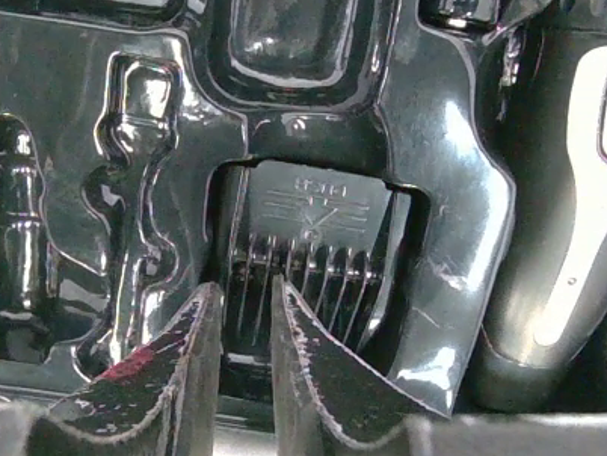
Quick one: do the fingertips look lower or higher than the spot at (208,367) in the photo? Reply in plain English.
The fingertips are higher in the photo.
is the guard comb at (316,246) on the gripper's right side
Yes
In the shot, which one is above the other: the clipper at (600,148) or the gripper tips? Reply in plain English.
The clipper at (600,148) appears above the gripper tips in the shot.
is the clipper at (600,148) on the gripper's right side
Yes
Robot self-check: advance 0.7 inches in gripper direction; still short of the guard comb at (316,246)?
No
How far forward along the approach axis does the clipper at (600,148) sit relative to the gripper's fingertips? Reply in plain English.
Only counting the approach direction, the clipper at (600,148) is forward of the fingertip plane by 17 millimetres.
